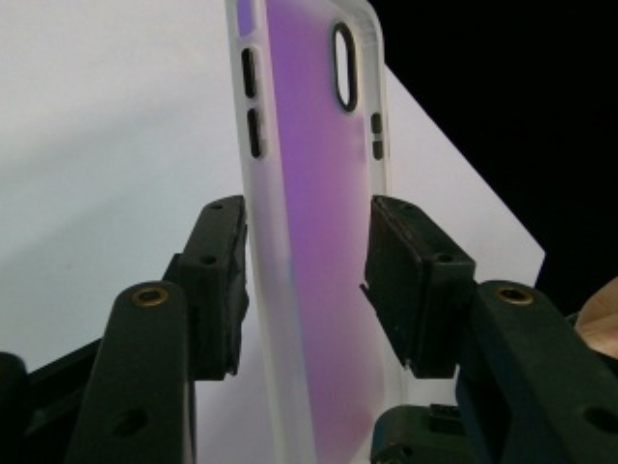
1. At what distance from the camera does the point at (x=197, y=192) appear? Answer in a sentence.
It's about 25.0 centimeters away.
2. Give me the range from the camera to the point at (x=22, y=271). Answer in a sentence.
That's 17.7 centimeters.
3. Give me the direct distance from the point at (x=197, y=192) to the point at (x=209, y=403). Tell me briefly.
12.0 centimeters
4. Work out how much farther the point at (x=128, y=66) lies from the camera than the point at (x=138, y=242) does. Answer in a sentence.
The gap is 4.5 centimeters.
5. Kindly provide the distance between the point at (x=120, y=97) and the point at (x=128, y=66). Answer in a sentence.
That's roughly 2.8 centimeters.
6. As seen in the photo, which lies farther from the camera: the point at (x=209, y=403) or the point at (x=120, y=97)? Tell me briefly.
Farther: the point at (x=120, y=97)
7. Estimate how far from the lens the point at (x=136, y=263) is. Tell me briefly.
Roughly 20.9 centimeters from the viewpoint.
